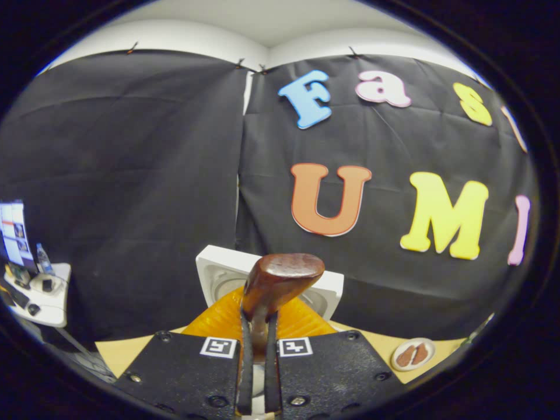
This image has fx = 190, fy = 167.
From the viewpoint of this photo, the spot at (373, 145) is 63.5 cm away.
The spot at (158, 244) and the spot at (256, 97) sit about 105.9 cm from each other.
The spot at (324, 214) sits 72.6 cm from the camera.
Of the spot at (256, 97) and the spot at (115, 116), the one with the larger depth is the spot at (256, 97).
Measured from the camera, the spot at (158, 244) is 77.3 cm away.
The straight-line distance between the spot at (115, 116) and the spot at (212, 325) is 110.6 cm.
